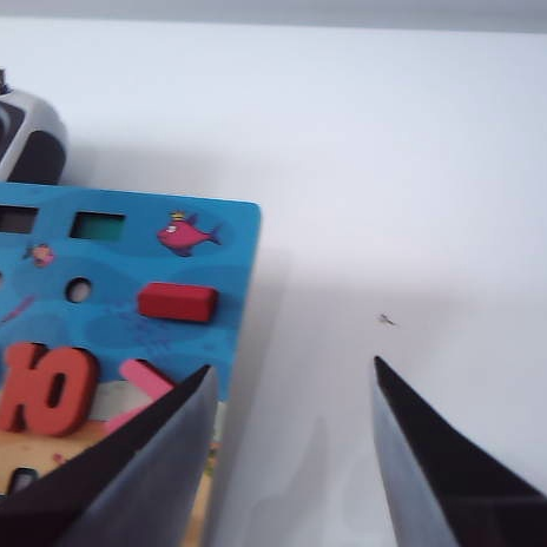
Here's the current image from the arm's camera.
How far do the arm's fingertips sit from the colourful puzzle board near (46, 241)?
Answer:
7.1 in
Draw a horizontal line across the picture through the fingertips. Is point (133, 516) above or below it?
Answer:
below
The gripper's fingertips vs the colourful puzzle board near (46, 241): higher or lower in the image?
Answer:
lower
